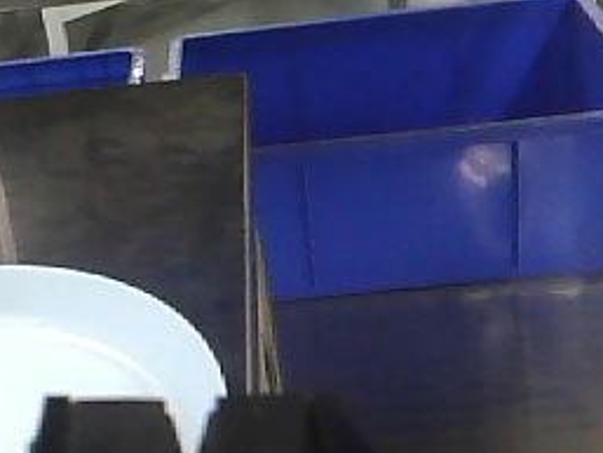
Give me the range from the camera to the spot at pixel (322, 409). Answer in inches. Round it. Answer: 4in.
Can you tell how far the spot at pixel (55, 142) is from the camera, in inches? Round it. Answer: 21in.
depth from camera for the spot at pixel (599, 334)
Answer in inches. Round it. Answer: 43in.
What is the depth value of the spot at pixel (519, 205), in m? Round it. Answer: 1.12m.
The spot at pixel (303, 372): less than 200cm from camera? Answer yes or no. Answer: Yes.
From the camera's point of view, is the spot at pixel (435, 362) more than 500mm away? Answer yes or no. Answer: Yes.
